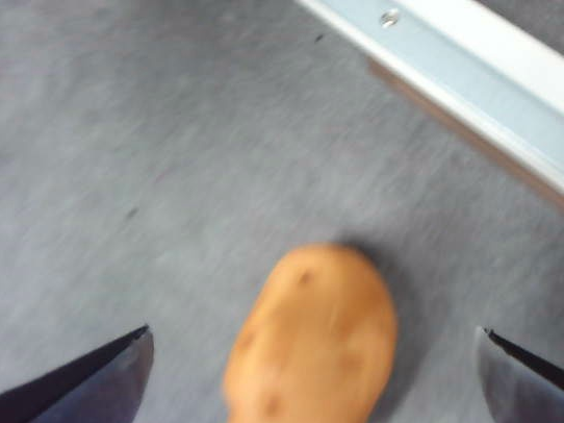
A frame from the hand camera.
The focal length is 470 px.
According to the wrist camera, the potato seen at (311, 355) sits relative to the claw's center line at 2.4 cm down.
